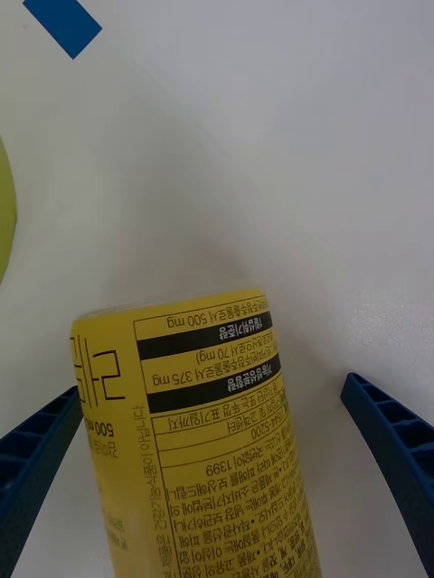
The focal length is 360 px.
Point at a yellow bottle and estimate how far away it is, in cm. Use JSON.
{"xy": [193, 433], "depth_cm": 8.6}
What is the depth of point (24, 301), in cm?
16.2
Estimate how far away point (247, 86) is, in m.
0.15
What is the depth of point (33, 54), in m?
0.16
